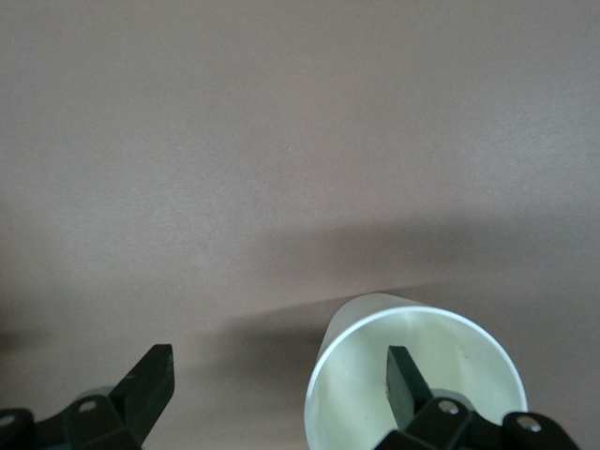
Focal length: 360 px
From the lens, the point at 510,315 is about 21 cm away.
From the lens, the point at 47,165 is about 21 cm away.
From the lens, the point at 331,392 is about 19 cm away.
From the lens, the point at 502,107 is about 21 cm away.
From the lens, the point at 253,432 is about 21 cm away.
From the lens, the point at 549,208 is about 20 cm away.
